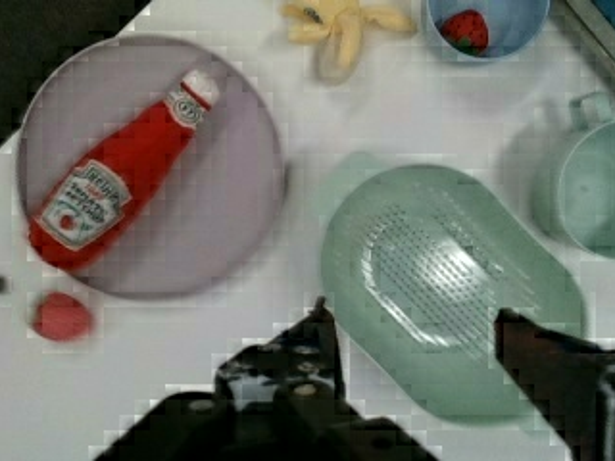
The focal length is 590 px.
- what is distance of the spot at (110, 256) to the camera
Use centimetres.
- Around 57.1 centimeters.
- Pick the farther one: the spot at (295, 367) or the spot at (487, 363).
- The spot at (487, 363).
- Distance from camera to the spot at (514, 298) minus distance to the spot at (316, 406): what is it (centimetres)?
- Around 46.5 centimeters.
